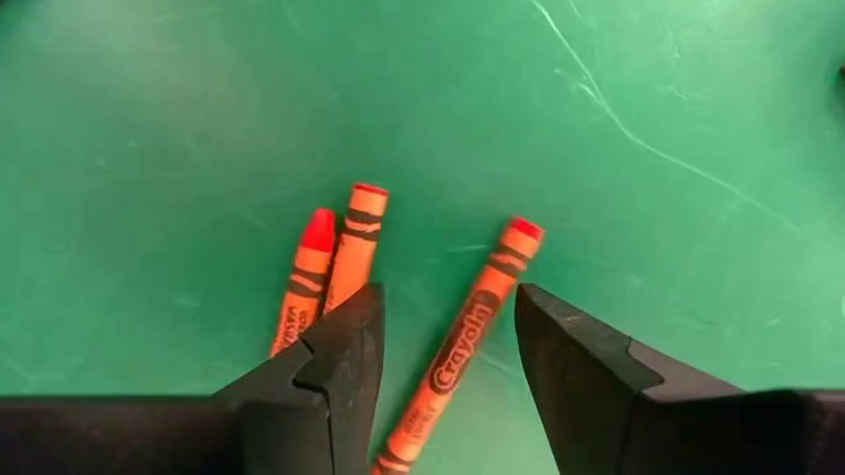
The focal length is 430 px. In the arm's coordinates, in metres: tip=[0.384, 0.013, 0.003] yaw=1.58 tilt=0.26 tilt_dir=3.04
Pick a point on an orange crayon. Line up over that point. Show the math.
Orange crayon: at (306, 284)
Where the gripper would land: (460, 302)
Gap right in the picture ≈ -0.038 m
Gap up in the picture ≈ 0.005 m
Picture right, in the arm's axes = (cos(yaw), sin(yaw)) = (cos(1.58), sin(1.58)) = (-0.009, 1.000)
Picture up, in the arm's axes = (-sin(yaw), cos(yaw)) = (-1.000, -0.009)
Move = gap right × picture right + gap up × picture up = -0.038 × (-0.009, 1.000) + 0.005 × (-1.000, -0.009) = (-0.005, -0.038) m
New position = tip + move = (0.384, 0.013) + (-0.005, -0.038) = (0.379, -0.025) m
Length of the move = √((-0.005)² + (-0.038)²) = 0.038 m
Lined up before the move (within 0.02 m)? 0.038 ≥ 0.02, so no
